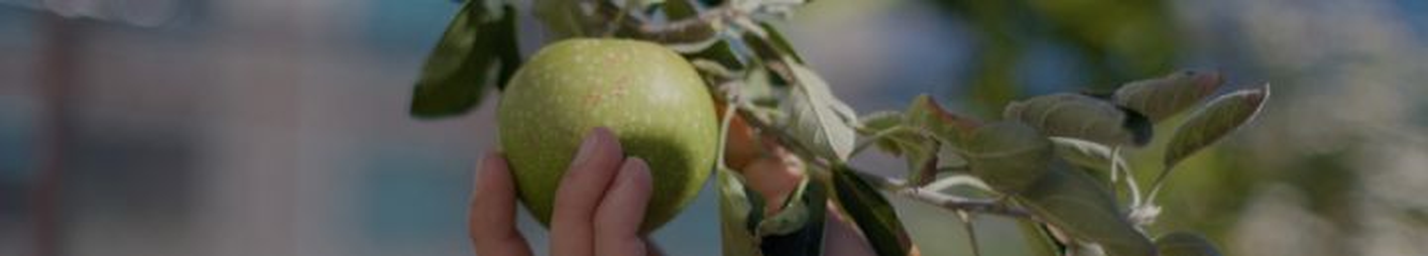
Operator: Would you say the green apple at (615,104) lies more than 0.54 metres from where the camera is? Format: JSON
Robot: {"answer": true}
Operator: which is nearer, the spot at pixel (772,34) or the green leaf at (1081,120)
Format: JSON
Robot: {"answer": "green leaf at (1081,120)"}
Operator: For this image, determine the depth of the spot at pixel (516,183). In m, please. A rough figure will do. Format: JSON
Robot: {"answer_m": 0.83}
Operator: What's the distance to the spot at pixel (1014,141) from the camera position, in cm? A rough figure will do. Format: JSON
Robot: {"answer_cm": 74}
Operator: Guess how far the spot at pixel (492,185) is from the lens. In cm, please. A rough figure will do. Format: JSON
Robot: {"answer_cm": 83}
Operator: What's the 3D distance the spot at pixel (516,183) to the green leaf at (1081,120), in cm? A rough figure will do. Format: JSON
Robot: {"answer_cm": 21}
